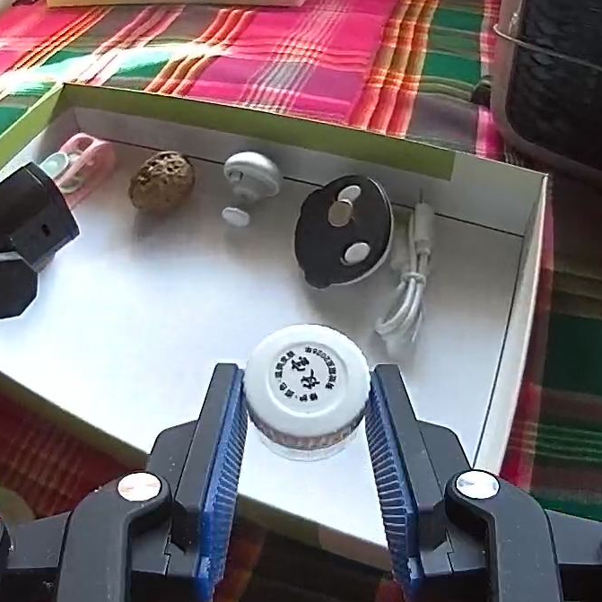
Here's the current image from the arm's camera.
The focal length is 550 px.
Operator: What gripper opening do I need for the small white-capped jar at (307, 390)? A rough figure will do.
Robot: 26 millimeters.
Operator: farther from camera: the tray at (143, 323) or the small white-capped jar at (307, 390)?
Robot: The tray.
